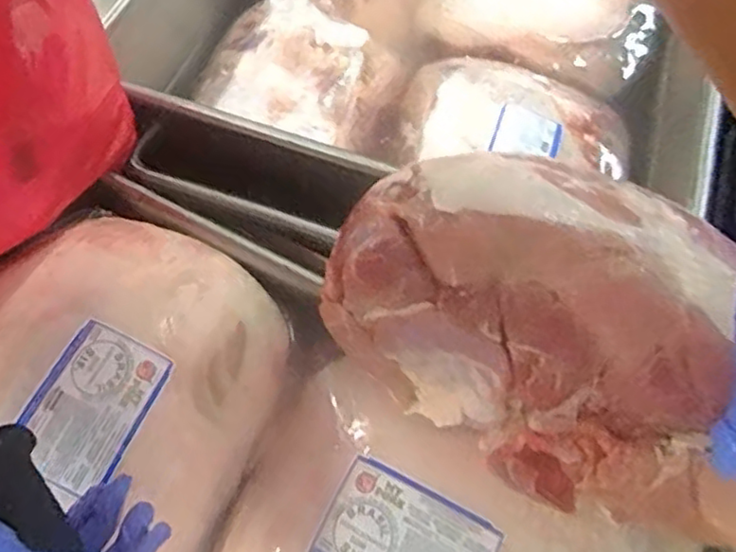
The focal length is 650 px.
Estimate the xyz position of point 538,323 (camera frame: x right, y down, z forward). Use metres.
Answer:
(0.091, 0.024, 0.367)

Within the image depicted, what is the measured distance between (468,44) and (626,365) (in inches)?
25.28

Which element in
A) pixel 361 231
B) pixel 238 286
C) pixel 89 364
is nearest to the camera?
pixel 361 231

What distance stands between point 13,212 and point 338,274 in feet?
0.803

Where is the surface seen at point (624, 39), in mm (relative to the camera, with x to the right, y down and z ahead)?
(341, -319, 883)

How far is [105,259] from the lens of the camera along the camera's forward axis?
0.509m

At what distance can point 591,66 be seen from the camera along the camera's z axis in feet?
2.823

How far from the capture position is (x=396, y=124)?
82.6cm

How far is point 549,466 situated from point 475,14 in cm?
68.7

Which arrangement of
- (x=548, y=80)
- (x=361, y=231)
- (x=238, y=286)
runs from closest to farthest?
(x=361, y=231), (x=238, y=286), (x=548, y=80)

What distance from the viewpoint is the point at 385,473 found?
1.514 ft

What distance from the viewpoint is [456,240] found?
37.8cm

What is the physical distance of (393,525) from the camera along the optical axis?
0.443m

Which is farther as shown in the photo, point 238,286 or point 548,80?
point 548,80

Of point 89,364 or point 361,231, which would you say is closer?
point 361,231

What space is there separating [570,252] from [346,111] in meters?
0.508

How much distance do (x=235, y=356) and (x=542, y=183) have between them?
0.867 feet

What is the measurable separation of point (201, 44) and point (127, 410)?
639 mm

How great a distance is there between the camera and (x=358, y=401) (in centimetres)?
51.5

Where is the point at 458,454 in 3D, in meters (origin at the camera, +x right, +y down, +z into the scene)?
(0.062, 0.124, 0.479)

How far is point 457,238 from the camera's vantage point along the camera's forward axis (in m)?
0.377

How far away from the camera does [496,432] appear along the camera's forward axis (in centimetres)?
43.3

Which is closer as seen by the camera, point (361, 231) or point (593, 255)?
point (593, 255)
